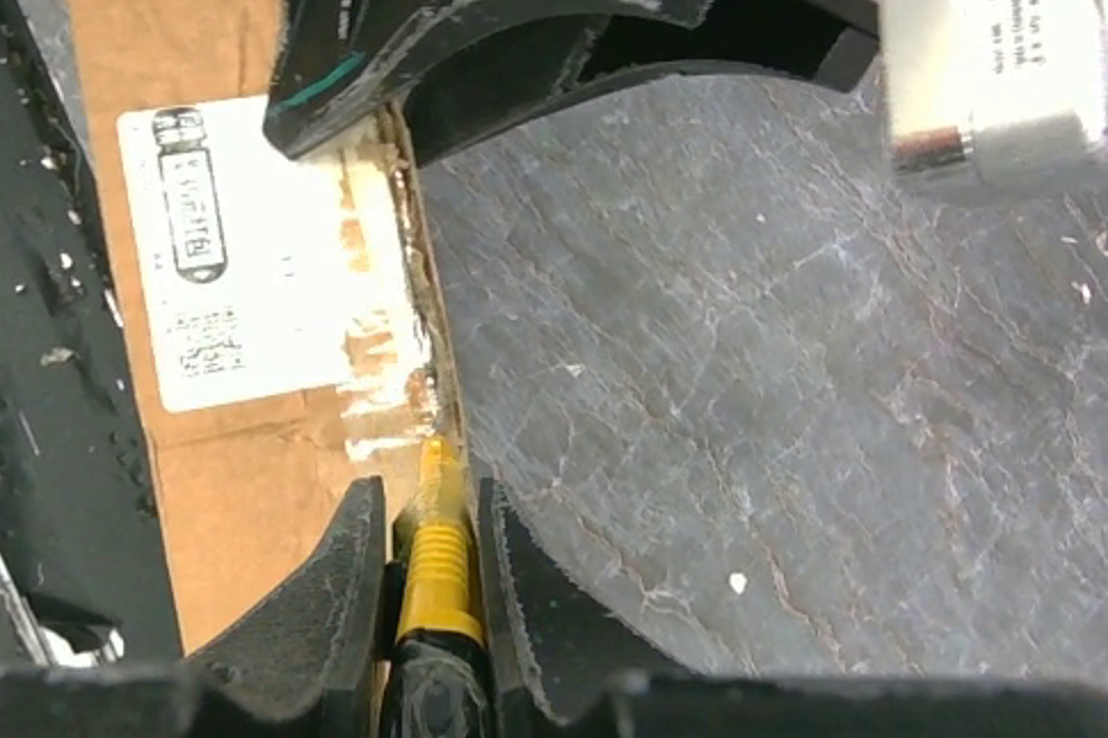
Can I get the width of the small white shipping label at (236, 225)?
=> roughly 49mm
How long would a straight line from the small white shipping label at (236, 225) to the box at (277, 279) be?
=> That's roughly 17mm.
How long is the small white shipping label at (236, 225) in actual size?
=> close to 74mm
